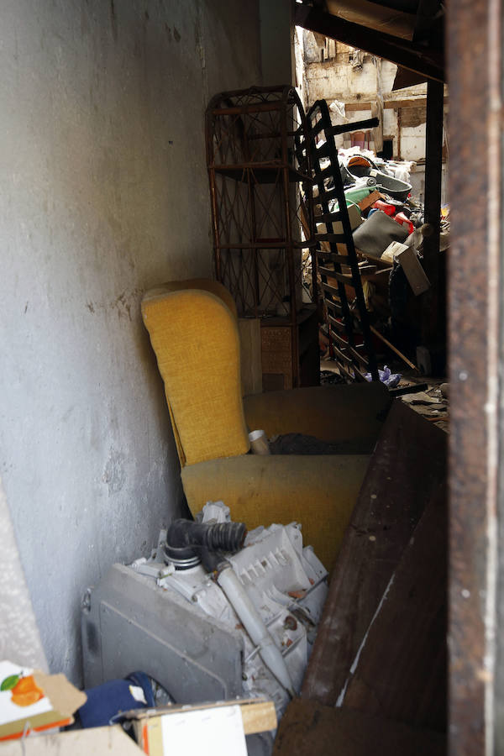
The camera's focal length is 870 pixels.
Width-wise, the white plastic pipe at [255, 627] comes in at 5.3cm.
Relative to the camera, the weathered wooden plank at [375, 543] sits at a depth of 253.1cm.
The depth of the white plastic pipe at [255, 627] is 251.9cm.
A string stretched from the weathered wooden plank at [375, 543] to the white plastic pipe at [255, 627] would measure 42.4cm.
